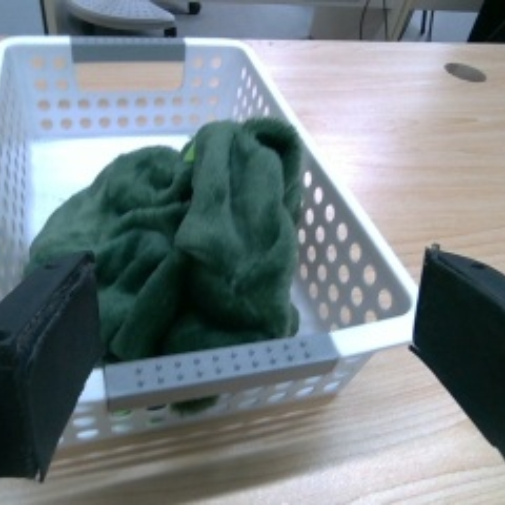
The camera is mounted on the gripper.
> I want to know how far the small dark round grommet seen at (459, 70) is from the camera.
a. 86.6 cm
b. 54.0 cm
b
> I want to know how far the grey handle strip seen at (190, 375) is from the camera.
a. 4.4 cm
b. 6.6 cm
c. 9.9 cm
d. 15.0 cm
d
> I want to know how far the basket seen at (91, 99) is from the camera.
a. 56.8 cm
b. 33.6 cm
b
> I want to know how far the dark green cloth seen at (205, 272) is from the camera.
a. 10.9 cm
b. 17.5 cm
b
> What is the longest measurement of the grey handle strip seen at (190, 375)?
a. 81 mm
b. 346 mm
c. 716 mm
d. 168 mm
a
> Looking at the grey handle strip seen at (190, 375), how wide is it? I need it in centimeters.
1.5 cm.
